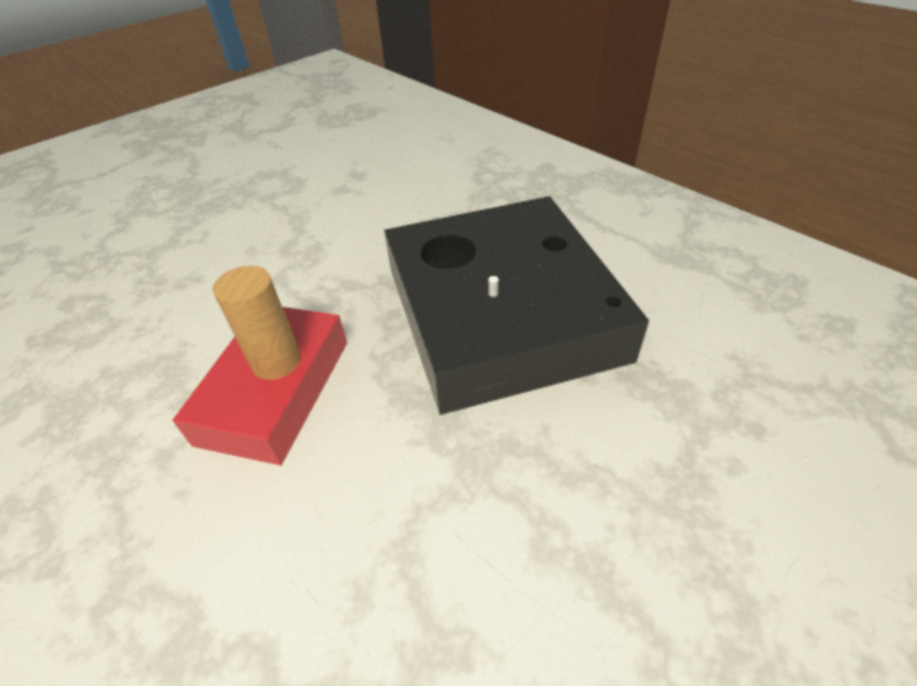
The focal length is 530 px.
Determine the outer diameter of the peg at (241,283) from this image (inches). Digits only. 1.0
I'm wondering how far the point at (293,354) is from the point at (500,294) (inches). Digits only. 4.4
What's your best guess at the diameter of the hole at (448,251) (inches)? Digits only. 1.3
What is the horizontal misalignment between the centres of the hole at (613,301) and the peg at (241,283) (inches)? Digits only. 7.1
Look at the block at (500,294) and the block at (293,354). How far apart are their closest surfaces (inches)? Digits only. 1.5
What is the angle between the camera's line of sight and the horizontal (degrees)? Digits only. 46
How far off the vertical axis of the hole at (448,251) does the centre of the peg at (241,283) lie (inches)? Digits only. 4.6
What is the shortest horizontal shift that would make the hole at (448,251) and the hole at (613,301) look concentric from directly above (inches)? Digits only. 4.0
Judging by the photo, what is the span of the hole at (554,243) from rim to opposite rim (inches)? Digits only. 0.6
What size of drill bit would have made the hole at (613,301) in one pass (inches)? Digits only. 0.3
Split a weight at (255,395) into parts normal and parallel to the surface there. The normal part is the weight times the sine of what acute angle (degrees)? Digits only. 90
